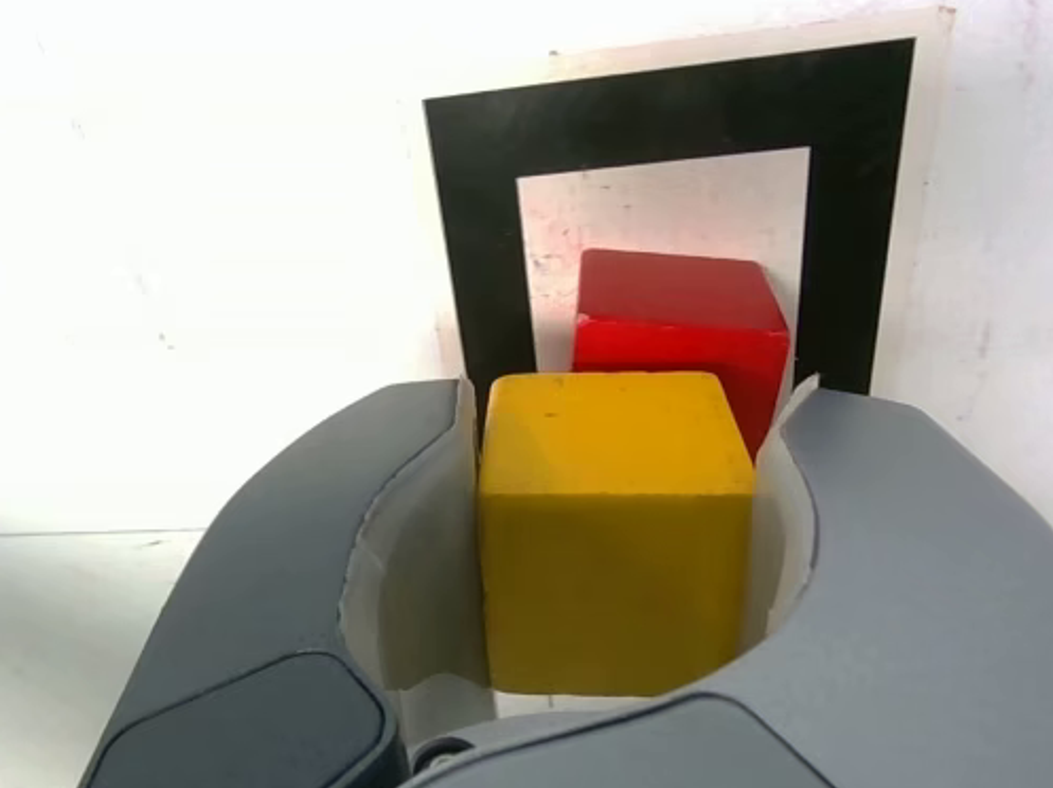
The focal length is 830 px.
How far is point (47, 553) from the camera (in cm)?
26.2
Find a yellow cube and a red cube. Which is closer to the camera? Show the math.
Yellow cube: pixel (613, 528), depth ~ 11.3 cm
Red cube: pixel (681, 335), depth ~ 15.1 cm
Depths: 11.3 < 15.1
Closer: yellow cube
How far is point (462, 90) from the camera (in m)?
0.173
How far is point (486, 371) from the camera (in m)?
0.208
